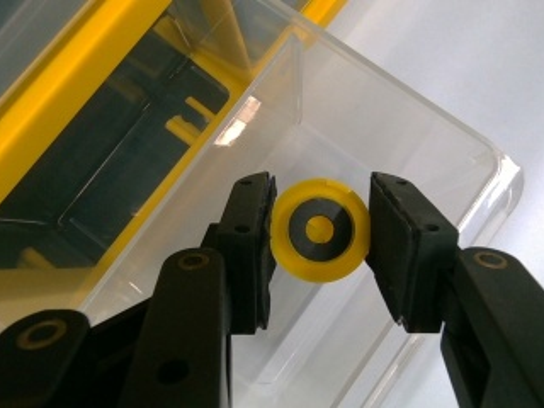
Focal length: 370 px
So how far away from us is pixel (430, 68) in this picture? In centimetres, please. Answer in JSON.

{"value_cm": 20.4}

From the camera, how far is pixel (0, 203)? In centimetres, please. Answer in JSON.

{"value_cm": 10.8}

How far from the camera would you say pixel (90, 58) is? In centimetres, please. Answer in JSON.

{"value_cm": 9.7}

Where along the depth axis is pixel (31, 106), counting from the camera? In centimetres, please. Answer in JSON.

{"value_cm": 9.4}

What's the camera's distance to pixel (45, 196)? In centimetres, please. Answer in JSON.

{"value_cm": 18.0}

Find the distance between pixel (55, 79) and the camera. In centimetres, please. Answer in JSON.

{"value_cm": 9.4}

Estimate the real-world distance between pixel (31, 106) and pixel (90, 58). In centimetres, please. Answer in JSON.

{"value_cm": 1.9}

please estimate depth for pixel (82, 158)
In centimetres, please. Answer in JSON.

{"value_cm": 19.4}

